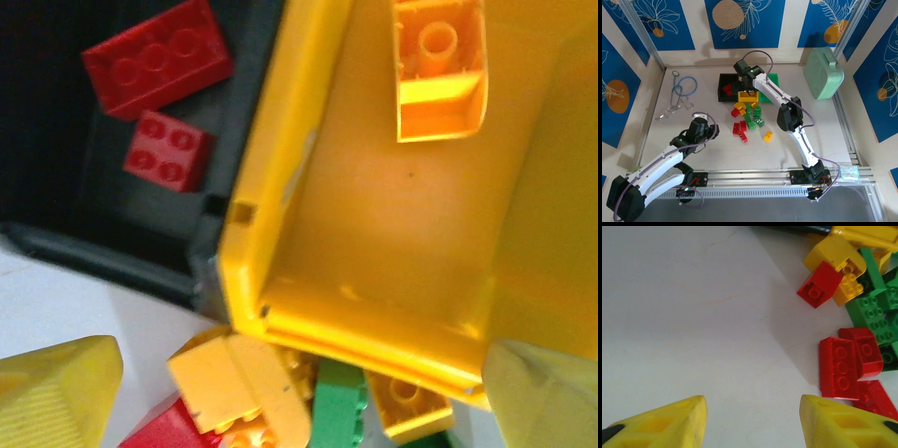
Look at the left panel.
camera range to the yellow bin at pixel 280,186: 0.124 m
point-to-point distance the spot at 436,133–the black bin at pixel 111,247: 0.151 m
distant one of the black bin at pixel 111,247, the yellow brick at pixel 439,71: the black bin
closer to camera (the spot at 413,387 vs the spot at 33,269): the spot at 413,387
